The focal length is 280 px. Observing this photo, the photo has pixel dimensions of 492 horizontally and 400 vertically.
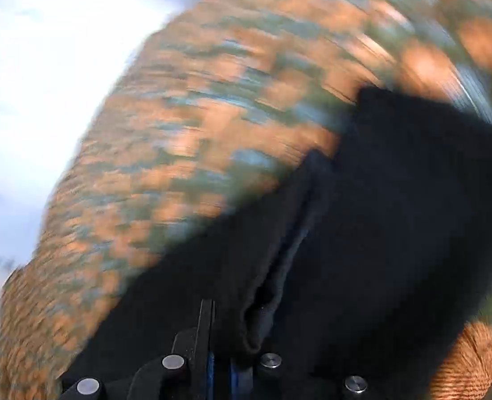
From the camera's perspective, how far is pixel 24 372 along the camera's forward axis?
2.255 feet

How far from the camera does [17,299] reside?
1051 mm

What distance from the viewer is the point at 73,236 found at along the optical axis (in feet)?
2.300

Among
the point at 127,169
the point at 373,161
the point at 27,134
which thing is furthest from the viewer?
the point at 27,134

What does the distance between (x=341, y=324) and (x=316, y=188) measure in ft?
0.278

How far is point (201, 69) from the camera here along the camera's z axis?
1.356 feet

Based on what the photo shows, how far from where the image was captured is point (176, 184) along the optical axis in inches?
12.81

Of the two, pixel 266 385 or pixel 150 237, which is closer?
pixel 266 385

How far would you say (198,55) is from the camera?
45.4cm

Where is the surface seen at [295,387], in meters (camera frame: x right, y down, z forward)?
(0.015, 0.050, 0.062)

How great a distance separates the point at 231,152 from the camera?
0.876 ft

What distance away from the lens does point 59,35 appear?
4.835 feet

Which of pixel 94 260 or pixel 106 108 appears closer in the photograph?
pixel 94 260

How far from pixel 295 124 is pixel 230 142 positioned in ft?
0.271

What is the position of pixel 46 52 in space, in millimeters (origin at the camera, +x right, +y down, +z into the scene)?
(-1459, -1209, 1467)

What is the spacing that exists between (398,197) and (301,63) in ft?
0.551

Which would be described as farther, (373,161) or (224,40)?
(224,40)

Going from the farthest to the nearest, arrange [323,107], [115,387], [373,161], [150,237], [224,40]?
[224,40]
[150,237]
[323,107]
[373,161]
[115,387]

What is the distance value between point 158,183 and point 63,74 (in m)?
2.031

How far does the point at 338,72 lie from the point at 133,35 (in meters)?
2.273

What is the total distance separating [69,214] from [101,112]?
2.079ft

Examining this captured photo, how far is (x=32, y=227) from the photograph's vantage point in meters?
1.905

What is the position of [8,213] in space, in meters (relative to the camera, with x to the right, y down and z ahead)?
(-2.043, 0.035, 1.730)
